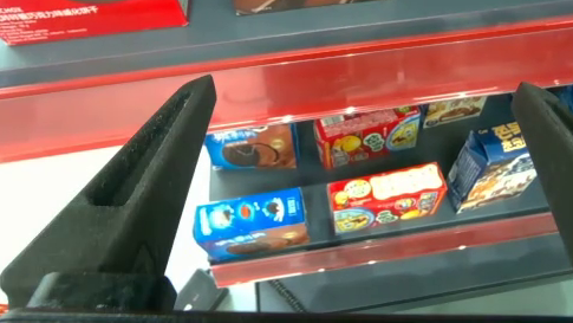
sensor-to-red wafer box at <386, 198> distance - 474 mm
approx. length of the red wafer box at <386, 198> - 146 mm
